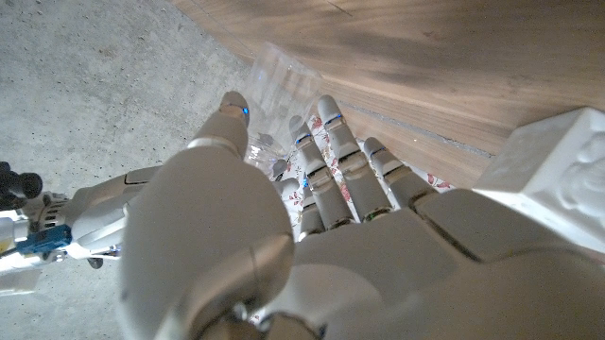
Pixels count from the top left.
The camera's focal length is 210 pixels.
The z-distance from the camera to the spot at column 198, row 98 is 0.673 metres.
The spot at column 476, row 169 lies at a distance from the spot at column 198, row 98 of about 0.715 metres.
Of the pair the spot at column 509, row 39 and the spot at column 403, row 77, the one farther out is the spot at column 403, row 77.
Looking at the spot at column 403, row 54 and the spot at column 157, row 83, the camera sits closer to the spot at column 403, row 54.
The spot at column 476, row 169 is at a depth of 0.284 metres.
